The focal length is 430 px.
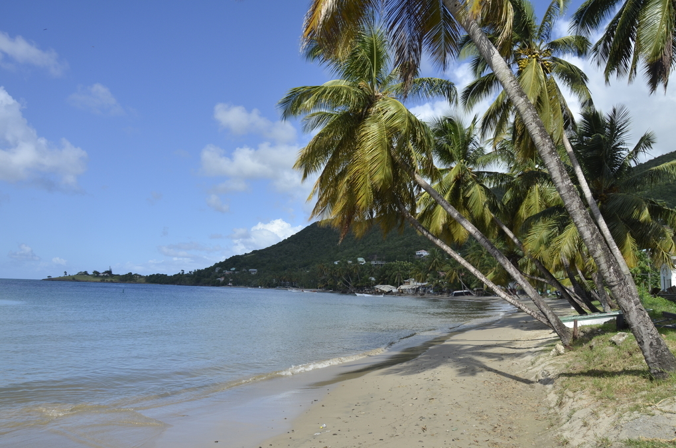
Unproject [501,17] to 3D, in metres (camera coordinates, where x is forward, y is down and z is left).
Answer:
(7.15, -3.45, -2.73)

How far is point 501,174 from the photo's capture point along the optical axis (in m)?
15.2

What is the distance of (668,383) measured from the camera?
5035mm

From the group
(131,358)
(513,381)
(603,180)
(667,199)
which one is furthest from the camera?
(667,199)

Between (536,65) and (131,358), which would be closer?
(536,65)

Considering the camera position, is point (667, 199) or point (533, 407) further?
point (667, 199)

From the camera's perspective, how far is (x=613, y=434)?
4352 millimetres

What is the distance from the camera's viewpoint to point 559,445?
4.73m

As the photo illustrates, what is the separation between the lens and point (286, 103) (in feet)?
33.1

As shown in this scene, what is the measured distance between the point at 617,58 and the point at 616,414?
709cm

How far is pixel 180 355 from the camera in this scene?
604 inches

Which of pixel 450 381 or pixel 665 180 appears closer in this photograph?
pixel 450 381

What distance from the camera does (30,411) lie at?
327 inches

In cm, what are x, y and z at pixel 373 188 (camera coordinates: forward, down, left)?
(973, -80, -81)

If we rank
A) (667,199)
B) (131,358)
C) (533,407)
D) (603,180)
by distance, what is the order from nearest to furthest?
(533,407)
(603,180)
(131,358)
(667,199)

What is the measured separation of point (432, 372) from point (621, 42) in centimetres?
794

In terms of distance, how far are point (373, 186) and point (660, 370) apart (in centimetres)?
593

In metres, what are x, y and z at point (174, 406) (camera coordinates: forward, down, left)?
(8.80, 3.75, 3.36)

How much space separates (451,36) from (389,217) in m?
4.86

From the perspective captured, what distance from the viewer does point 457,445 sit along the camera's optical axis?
5.19 metres

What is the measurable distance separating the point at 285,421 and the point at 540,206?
1125 centimetres

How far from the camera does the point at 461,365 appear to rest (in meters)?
10.4

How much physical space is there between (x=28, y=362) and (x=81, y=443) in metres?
9.01
